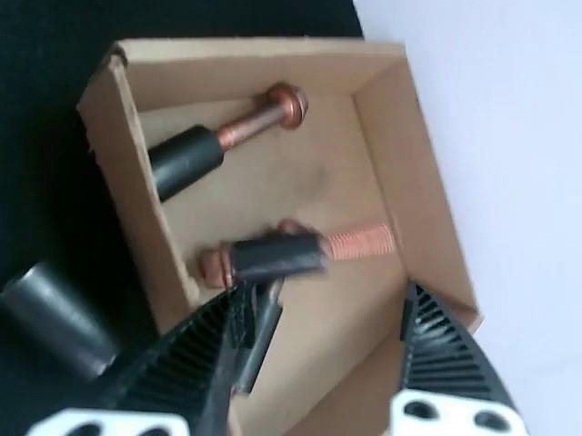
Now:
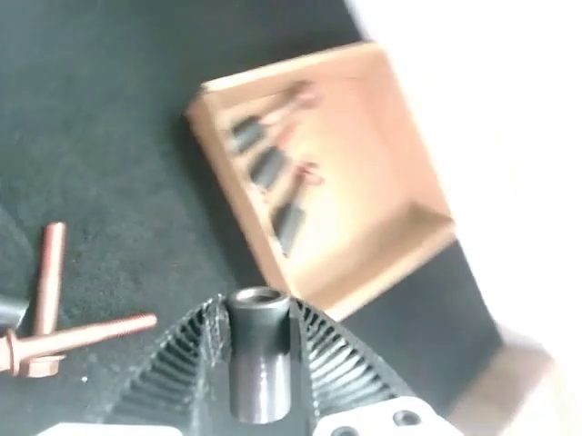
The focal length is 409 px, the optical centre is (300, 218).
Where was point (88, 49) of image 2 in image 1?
out of view
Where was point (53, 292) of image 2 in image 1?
out of view
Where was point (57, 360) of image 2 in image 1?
out of view
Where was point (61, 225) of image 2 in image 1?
out of view
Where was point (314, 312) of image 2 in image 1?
on the gripper
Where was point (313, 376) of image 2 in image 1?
on the gripper
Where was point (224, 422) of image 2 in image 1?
out of view
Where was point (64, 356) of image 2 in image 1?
out of view
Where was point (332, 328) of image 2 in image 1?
on the gripper
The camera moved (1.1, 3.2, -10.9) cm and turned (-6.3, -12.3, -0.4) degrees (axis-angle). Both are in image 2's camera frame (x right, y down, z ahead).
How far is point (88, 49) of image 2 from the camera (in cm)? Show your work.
Same point in image 1: out of view, so can't triangulate
Estimated depth ≈ 21.5 cm
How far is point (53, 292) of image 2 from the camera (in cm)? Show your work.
Same point in image 1: out of view, so can't triangulate
Estimated depth ≈ 20.4 cm
